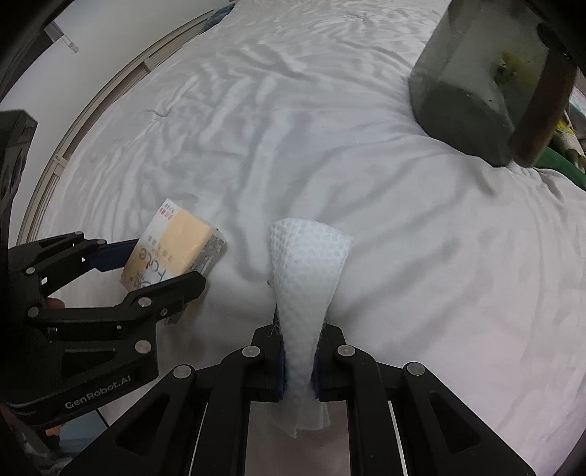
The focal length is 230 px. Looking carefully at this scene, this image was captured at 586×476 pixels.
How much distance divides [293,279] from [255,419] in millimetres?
82

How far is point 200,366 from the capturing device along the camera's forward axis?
0.12 meters

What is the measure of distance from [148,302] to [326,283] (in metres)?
0.09

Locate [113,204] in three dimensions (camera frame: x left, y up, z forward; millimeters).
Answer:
(190, 49, 188)

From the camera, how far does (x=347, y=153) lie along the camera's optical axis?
0.473ft

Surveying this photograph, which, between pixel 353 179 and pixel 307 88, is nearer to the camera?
pixel 353 179

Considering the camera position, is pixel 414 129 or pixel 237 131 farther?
pixel 237 131

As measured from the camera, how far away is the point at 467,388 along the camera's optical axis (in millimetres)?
76

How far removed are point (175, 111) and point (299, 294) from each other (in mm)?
278

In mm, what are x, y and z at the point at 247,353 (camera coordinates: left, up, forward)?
(16, -36, 75)

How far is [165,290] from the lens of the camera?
11.0cm

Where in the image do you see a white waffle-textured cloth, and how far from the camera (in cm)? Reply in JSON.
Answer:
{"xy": [307, 278], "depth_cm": 9.3}

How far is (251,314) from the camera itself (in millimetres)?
121

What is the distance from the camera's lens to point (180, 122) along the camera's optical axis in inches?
8.31

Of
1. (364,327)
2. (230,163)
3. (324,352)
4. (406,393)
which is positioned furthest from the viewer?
(230,163)

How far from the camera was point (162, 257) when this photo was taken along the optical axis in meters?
0.13

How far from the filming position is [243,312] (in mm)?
123

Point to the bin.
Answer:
(473, 84)

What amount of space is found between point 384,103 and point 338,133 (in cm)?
6.4
